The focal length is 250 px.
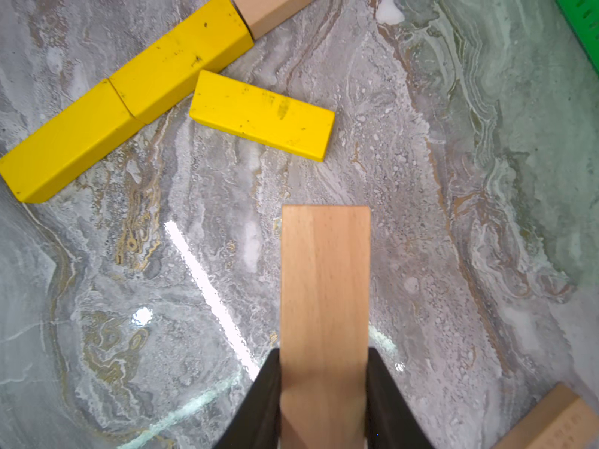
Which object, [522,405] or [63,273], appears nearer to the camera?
[522,405]

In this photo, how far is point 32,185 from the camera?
0.179 metres

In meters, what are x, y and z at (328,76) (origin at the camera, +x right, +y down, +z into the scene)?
(0.021, -0.096, 0.172)

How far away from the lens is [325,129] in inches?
6.26

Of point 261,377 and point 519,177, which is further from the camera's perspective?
point 519,177

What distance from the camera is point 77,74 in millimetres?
190

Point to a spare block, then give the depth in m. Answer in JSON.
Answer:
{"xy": [548, 420], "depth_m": 0.152}

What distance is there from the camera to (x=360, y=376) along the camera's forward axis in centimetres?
8.4

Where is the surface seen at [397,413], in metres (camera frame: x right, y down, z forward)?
(0.026, 0.045, 0.064)

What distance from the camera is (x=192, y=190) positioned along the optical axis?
0.603ft

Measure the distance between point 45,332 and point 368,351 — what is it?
23.3 centimetres

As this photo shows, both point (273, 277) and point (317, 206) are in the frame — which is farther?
point (273, 277)

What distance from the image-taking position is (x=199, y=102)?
16.7 cm

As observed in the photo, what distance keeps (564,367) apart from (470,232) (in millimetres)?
110

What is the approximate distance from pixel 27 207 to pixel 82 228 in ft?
0.137

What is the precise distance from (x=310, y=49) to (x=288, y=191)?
0.304 ft

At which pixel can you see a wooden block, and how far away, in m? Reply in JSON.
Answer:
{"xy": [324, 272], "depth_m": 0.084}

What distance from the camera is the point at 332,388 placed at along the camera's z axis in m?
0.084

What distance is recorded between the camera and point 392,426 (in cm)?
6.1
